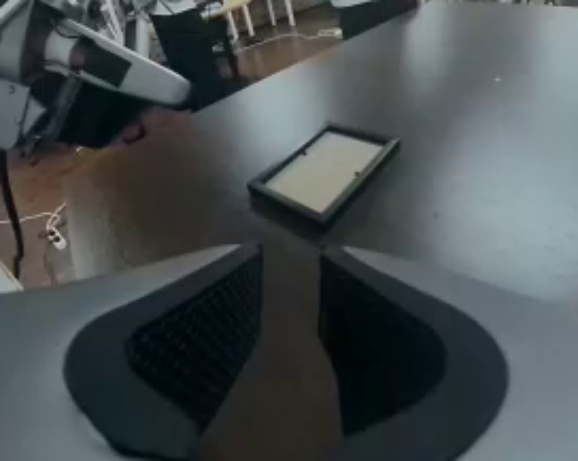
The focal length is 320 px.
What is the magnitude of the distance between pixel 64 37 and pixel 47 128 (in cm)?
8.0

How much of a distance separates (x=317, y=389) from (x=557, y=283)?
0.183 metres

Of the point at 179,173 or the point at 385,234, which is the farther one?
the point at 179,173

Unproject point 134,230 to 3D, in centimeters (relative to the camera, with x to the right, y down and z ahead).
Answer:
(-17.1, 0.8, 35.6)

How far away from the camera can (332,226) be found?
306mm

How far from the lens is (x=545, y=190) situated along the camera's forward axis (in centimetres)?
26.2

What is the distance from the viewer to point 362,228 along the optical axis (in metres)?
0.295

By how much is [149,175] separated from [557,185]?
478 millimetres

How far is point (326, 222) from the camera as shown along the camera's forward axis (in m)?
0.304

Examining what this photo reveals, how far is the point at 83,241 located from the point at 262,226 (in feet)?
0.705

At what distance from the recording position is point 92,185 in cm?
43.3

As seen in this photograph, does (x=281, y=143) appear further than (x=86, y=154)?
No

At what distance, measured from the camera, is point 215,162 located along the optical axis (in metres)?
0.415

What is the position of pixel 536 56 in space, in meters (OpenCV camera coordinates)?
(0.440, -0.264, 0.416)

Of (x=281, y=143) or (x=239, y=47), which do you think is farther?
(x=239, y=47)

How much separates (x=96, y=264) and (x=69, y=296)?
0.962 ft

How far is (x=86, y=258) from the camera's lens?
1.112 feet

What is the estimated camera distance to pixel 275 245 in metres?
0.306

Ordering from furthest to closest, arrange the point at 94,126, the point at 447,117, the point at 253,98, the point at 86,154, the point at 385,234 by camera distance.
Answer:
the point at 86,154
the point at 253,98
the point at 447,117
the point at 385,234
the point at 94,126

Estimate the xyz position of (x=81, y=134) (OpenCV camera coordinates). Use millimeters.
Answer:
(-166, -64, 225)

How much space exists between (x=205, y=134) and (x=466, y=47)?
1.685 feet

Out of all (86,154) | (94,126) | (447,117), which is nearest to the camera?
(94,126)

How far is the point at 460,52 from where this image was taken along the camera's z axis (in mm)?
492
